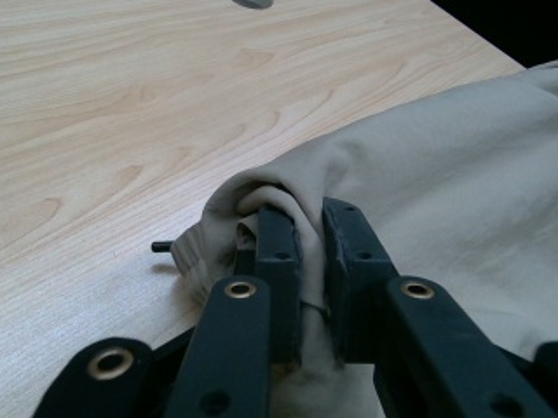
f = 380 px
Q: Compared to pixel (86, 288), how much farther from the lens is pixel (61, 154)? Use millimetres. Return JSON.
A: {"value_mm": 40}
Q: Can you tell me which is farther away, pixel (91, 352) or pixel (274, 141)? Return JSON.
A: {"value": "pixel (274, 141)"}
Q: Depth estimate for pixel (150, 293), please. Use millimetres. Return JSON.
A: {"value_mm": 194}
